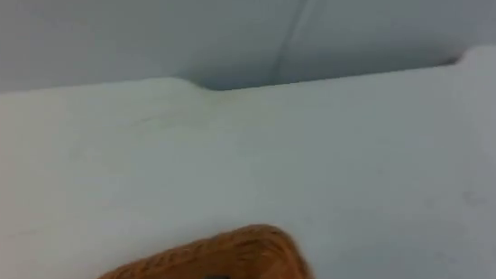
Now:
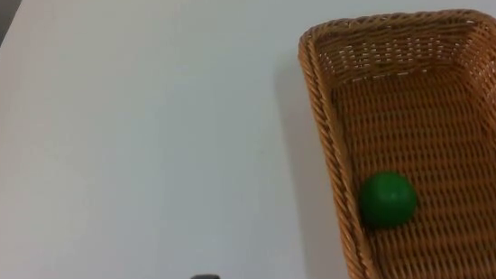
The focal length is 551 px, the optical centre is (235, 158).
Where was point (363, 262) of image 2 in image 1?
out of view
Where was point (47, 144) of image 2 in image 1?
out of view
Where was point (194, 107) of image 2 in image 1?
out of view
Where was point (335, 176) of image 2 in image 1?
out of view
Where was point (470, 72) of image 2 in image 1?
out of view
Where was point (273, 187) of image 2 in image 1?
out of view
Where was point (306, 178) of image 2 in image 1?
out of view
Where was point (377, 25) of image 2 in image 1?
[166, 268]
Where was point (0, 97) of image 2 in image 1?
out of view
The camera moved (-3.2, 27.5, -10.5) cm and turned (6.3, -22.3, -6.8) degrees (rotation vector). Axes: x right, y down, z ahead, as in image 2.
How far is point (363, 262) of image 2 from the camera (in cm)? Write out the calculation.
Same point in image 1: out of view, so can't triangulate
Depth by eye ≈ 38.2 cm
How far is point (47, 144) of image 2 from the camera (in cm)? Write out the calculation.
Same point in image 1: out of view, so can't triangulate
Depth by eye ≈ 55.3 cm
